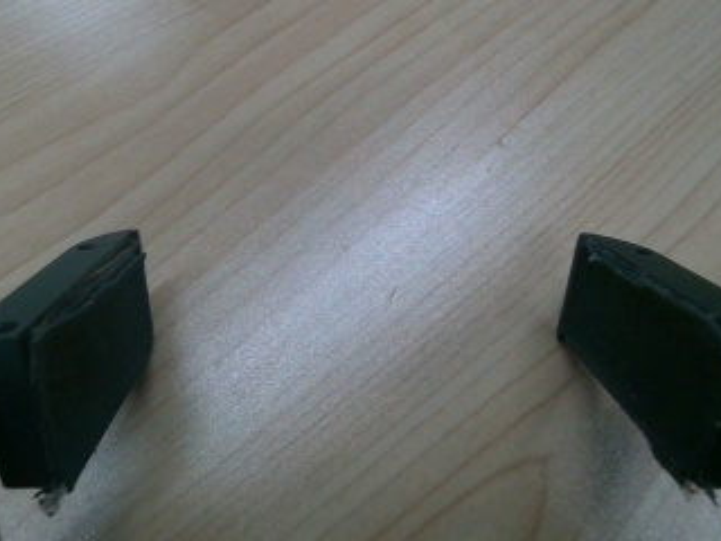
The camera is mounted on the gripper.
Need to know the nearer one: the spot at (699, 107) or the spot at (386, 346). spot at (386, 346)
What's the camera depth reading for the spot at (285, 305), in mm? 105
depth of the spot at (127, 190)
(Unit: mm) 112
